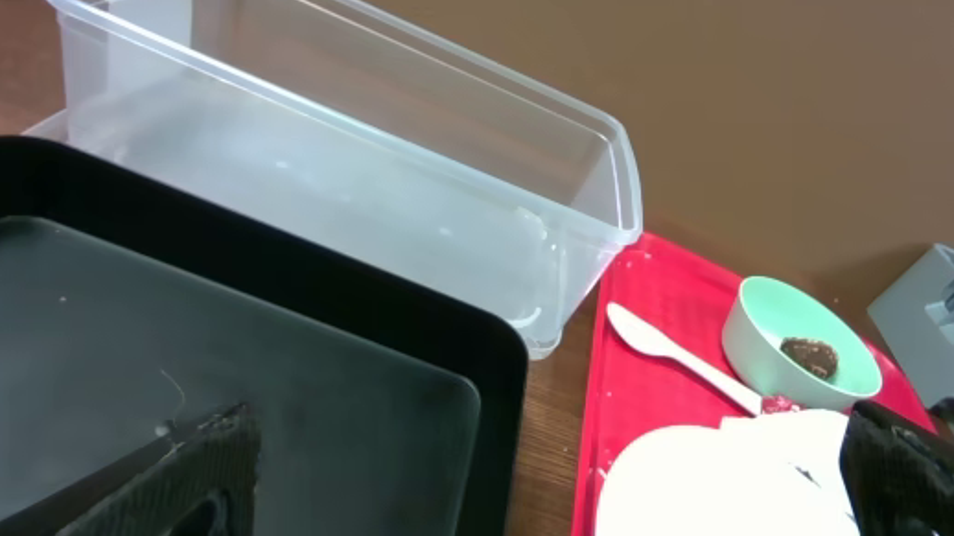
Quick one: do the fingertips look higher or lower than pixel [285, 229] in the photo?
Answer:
lower
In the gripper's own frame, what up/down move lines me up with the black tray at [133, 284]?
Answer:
7.8 centimetres down
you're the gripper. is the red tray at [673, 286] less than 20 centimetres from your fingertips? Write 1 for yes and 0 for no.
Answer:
0
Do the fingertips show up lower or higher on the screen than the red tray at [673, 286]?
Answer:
lower
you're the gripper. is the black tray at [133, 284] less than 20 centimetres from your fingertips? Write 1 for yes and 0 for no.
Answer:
0
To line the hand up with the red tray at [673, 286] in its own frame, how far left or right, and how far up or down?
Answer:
9.7 centimetres right; 20.0 centimetres down
